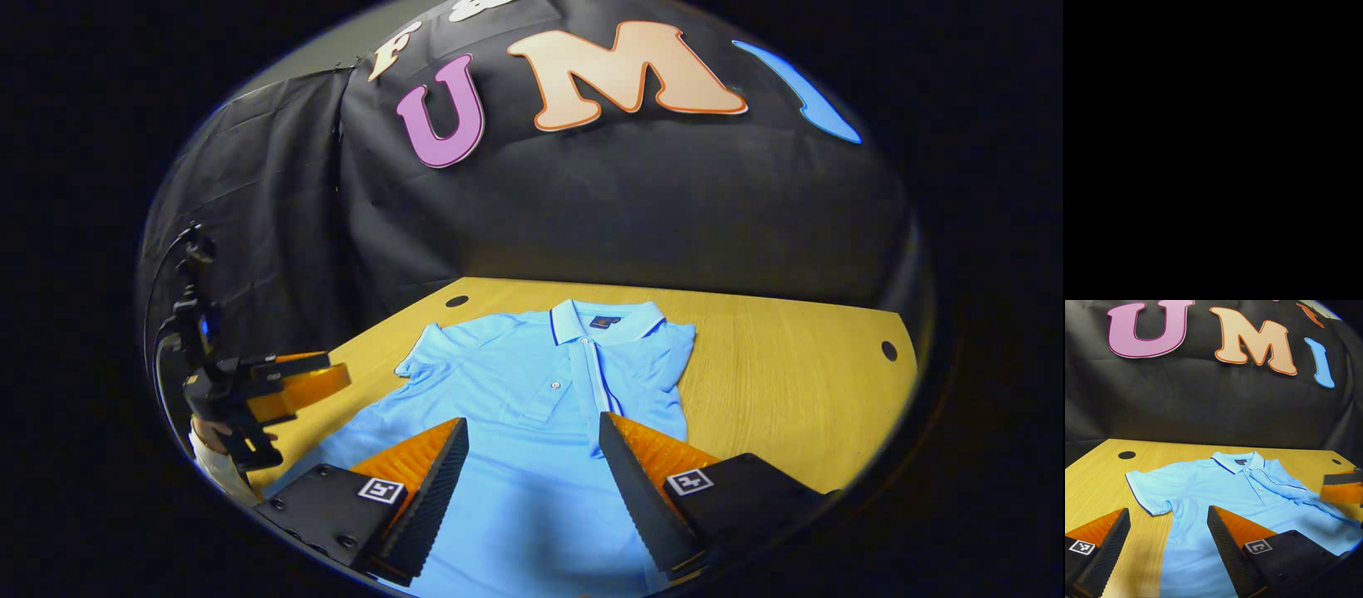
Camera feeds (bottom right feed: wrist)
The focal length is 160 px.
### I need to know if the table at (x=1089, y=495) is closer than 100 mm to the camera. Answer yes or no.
no

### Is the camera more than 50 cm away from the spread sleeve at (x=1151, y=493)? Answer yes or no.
no

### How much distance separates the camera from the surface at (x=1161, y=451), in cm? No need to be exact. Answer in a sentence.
The surface at (x=1161, y=451) lies at roughly 45 cm from the camera.

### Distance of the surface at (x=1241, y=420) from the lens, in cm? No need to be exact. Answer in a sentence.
Measured from the camera, the surface at (x=1241, y=420) is 52 cm away.

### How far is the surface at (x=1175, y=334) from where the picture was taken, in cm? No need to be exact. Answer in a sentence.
The distance from the camera to the surface at (x=1175, y=334) is 36 cm.

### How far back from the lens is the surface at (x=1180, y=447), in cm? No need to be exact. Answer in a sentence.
The surface at (x=1180, y=447) is at a depth of 50 cm.

